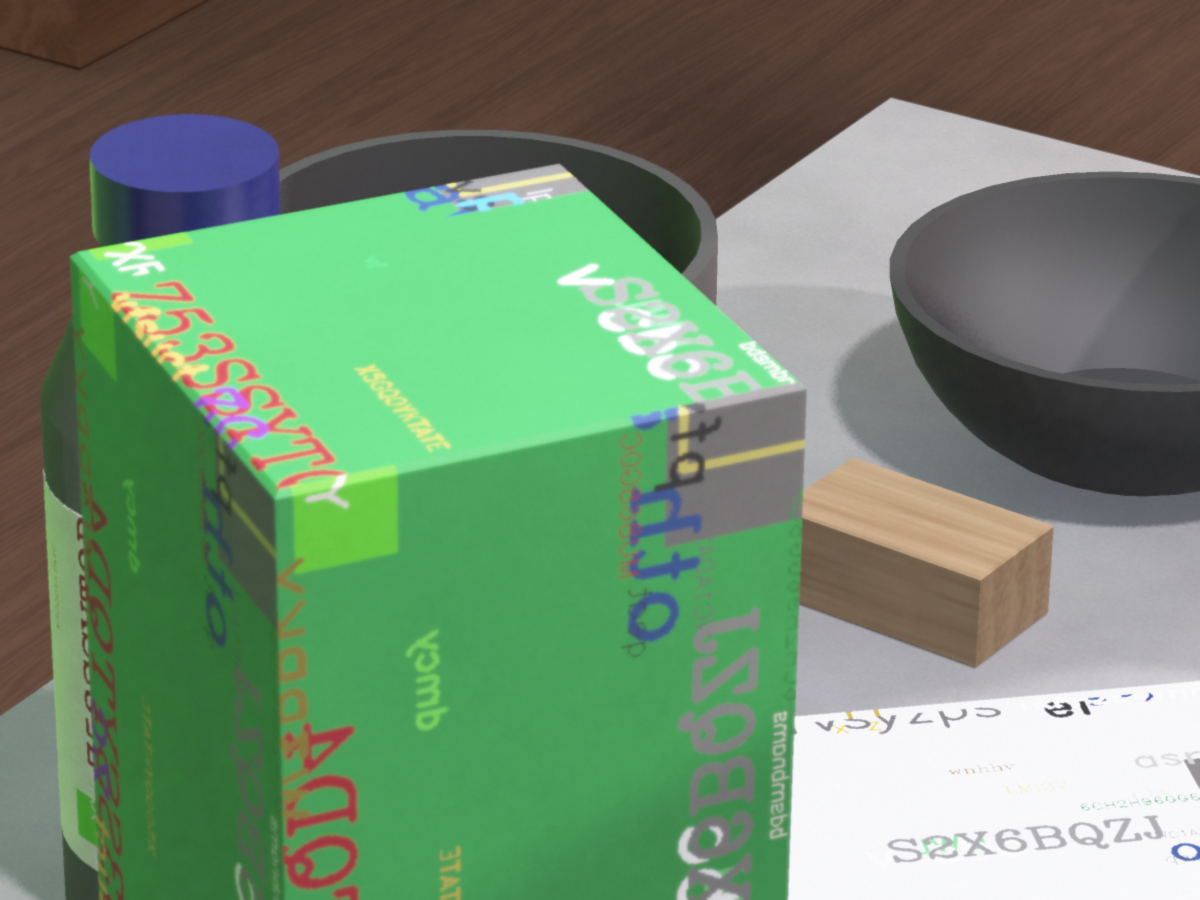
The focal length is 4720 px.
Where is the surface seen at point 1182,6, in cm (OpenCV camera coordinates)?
(34.0, -25.9, 274.9)

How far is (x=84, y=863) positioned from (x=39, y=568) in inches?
53.58

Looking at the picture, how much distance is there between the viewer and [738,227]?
3.460ft

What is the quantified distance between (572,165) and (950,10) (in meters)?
1.855

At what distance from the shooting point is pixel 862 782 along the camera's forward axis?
32.46 inches

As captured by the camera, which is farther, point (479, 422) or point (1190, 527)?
point (1190, 527)

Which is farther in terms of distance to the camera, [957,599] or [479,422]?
[957,599]

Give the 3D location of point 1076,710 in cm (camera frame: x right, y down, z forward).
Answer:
(8.6, 4.7, 84.7)

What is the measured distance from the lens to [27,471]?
222.8cm

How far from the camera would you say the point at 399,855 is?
0.552m

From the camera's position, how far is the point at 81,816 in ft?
2.594

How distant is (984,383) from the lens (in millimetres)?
918

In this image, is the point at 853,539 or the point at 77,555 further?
the point at 853,539

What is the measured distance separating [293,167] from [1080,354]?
18.6 cm

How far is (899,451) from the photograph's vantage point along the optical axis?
0.961 meters

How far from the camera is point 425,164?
0.911 meters

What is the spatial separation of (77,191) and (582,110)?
29.1 cm
